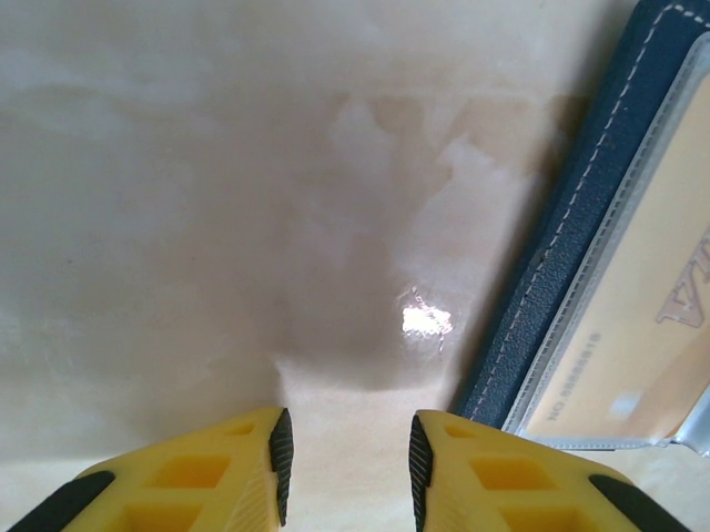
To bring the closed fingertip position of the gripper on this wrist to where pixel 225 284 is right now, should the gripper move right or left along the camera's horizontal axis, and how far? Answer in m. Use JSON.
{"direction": "left", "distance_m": 0.024}

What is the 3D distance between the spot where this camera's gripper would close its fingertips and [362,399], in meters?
0.009

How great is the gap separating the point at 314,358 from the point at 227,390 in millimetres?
19

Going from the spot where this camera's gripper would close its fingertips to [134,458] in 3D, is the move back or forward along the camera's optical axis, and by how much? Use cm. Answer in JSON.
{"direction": "back", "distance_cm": 2.6}

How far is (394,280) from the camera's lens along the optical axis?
9.1 centimetres

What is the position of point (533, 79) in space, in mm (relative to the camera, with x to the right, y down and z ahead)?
(34, -35, 80)

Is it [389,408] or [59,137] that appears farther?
[389,408]

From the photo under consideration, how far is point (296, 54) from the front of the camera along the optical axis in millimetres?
69

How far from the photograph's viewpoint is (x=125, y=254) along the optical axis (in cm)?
7.5

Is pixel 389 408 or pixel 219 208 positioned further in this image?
pixel 389 408

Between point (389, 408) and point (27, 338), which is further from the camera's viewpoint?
point (389, 408)

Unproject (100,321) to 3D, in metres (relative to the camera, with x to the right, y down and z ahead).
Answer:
(-0.045, 0.009, 0.078)

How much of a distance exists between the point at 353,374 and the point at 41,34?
0.08m

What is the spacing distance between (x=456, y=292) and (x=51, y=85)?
81mm

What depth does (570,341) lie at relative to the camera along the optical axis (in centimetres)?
9.8

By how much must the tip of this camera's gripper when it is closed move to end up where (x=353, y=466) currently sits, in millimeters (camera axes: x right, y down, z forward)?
(1, 15, 16)

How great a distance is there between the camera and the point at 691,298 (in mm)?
102

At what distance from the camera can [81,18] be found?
0.197 ft

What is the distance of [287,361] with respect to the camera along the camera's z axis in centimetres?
9.2

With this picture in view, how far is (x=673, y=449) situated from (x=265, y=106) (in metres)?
0.17

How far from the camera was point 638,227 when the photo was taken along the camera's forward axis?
0.293 ft

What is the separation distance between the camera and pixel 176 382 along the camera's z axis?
8.7cm

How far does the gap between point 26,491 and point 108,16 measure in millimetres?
92

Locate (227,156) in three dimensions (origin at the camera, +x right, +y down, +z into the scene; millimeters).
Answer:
(-20, -19, 73)
